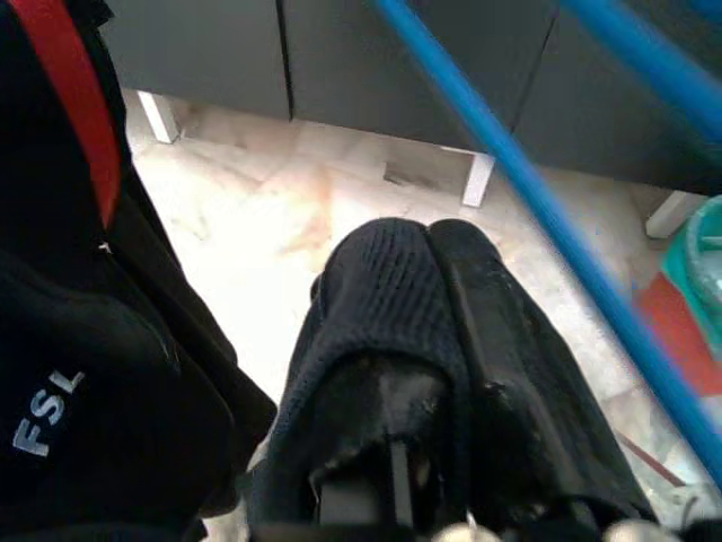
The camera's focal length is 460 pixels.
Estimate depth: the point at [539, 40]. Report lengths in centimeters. 57.5
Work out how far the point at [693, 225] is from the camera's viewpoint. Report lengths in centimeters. 66.0
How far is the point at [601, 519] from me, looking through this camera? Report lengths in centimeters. 6.5
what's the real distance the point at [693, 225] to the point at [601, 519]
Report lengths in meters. 0.751
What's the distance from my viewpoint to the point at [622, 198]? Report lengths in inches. 38.4
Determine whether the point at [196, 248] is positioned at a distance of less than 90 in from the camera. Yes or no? yes
